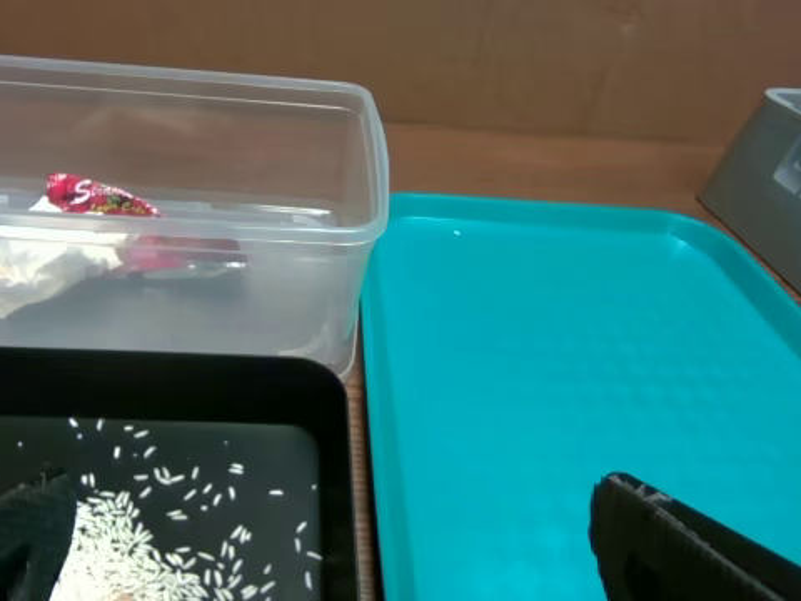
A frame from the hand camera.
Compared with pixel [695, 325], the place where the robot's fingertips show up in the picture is lower.
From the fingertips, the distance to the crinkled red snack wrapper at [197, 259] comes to 17.0 centimetres.
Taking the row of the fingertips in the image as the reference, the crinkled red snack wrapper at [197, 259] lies above it.
